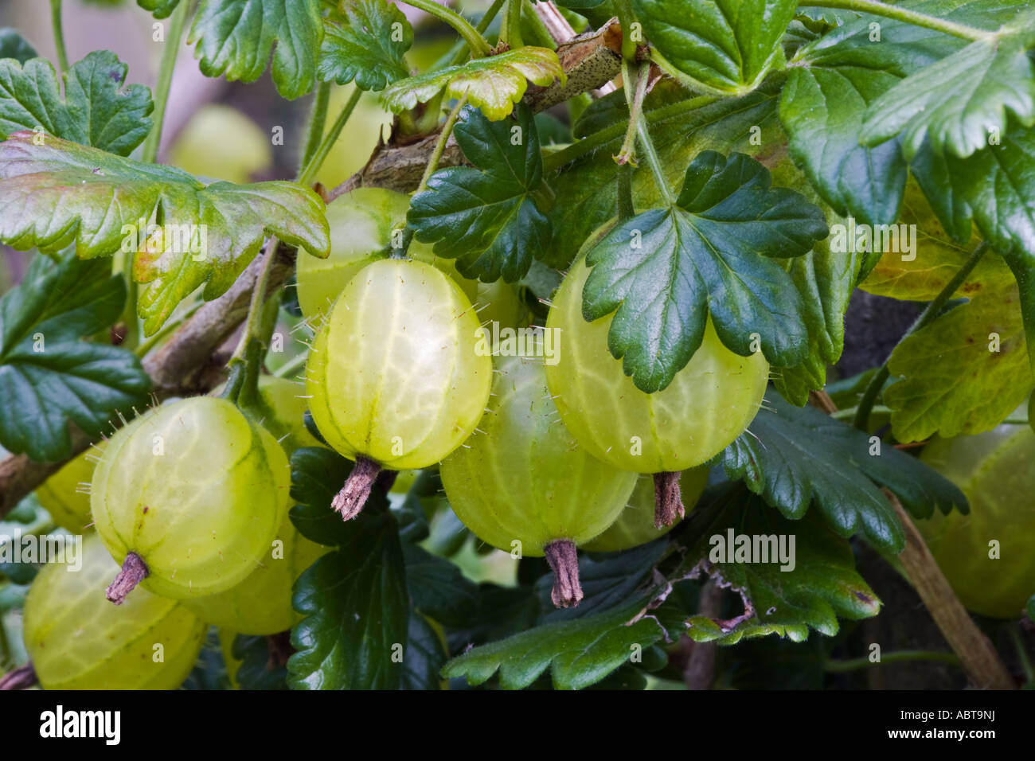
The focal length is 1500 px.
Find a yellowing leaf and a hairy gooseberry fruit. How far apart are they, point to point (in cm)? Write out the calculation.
Yellowing leaf: pixel (480, 81), depth ≈ 16.0 cm
Hairy gooseberry fruit: pixel (648, 415), depth ≈ 15.6 cm
Gap in the image plane ≈ 4.0 cm
Depth gap = 16.0 − 15.6 = 0.4 cm
Total distance = √(gap in the image plane² + depth gap²) = √(4.0² + 0.4²) = 4.0 cm
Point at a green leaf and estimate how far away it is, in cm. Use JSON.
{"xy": [833, 474], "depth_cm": 18.7}
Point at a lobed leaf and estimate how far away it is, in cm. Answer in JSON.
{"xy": [704, 271], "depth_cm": 15.6}
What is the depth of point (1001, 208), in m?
0.148
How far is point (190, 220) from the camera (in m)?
0.160
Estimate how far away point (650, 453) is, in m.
0.157
